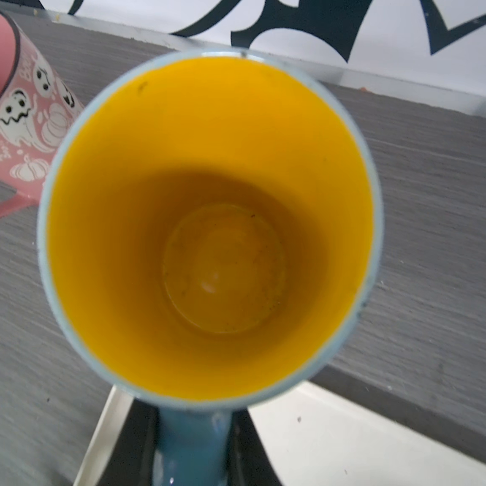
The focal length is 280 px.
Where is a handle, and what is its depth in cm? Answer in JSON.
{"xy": [175, 471], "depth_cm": 7.2}
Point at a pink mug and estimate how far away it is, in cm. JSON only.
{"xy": [17, 108], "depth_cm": 16.7}
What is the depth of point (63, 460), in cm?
22.0
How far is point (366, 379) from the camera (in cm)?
19.8
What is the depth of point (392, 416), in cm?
19.0
